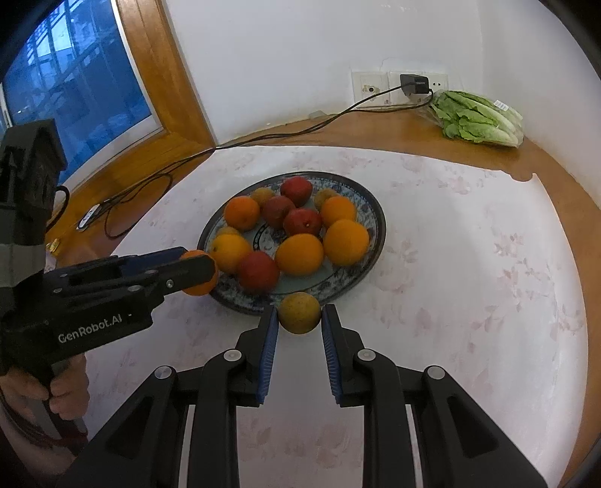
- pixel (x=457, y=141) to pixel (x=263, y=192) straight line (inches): 13.7
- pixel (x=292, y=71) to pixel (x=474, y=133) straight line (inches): 15.0
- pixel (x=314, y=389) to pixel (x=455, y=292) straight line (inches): 5.0
